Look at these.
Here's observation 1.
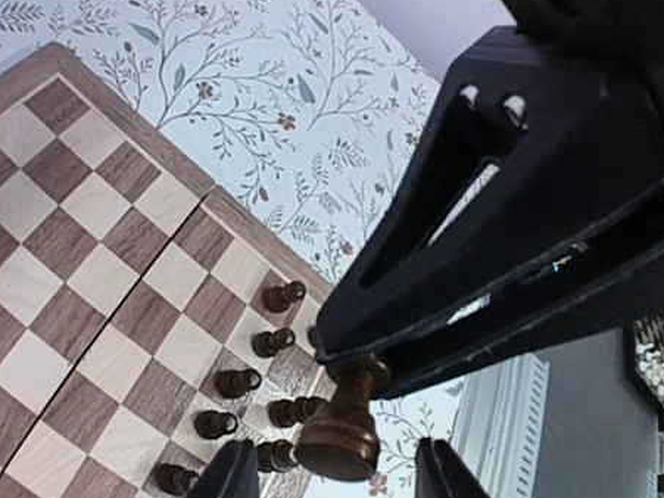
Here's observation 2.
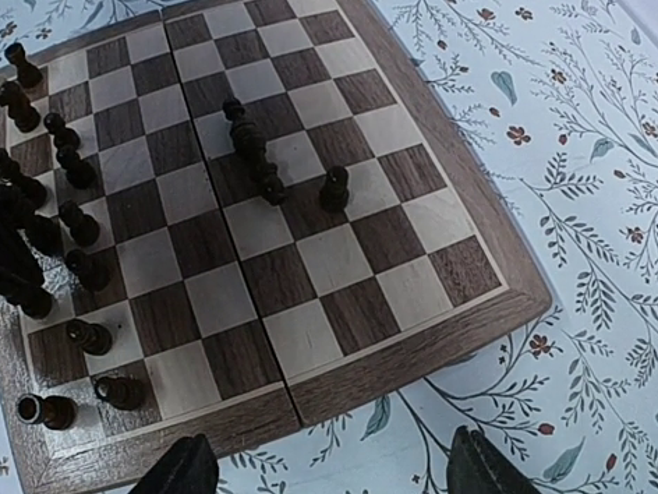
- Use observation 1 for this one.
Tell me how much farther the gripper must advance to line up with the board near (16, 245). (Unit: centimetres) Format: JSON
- {"result_cm": 12.1}
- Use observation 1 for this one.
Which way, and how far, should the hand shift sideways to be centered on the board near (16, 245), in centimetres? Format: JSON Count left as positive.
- {"left_cm": 15.8}
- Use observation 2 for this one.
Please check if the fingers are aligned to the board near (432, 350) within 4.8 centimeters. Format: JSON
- {"result": false}
